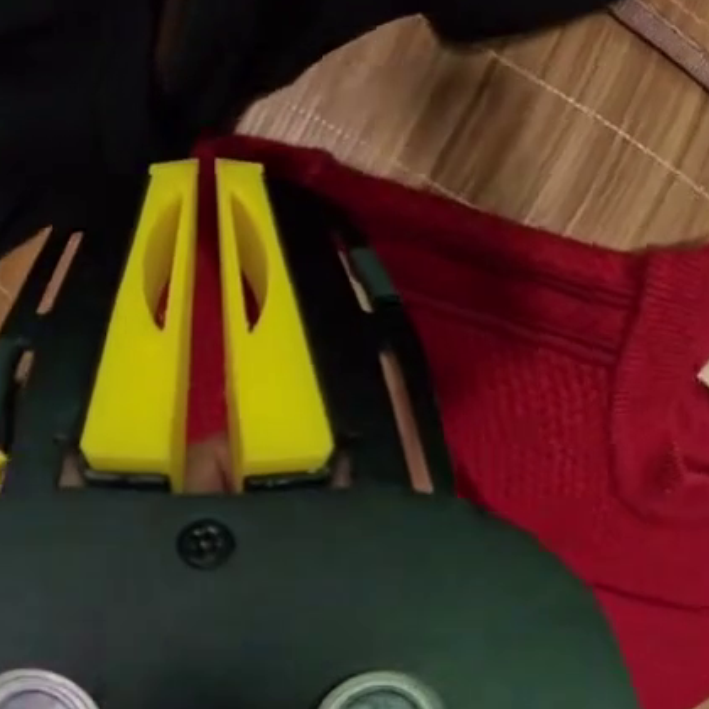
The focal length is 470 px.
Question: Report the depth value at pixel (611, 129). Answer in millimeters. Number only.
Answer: 169

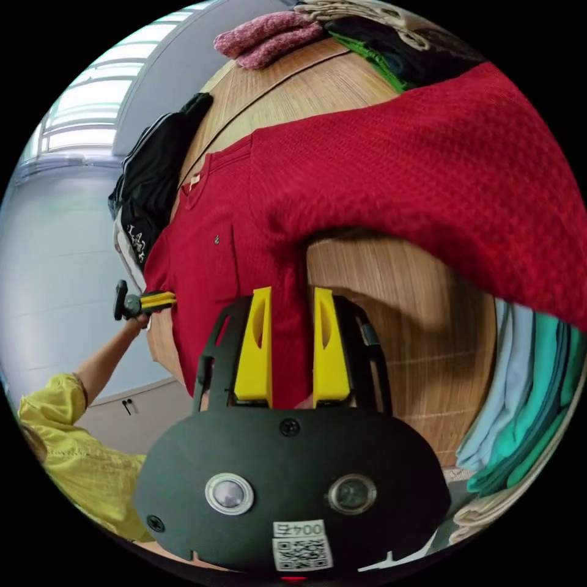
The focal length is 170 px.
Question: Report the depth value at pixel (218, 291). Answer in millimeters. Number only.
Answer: 295

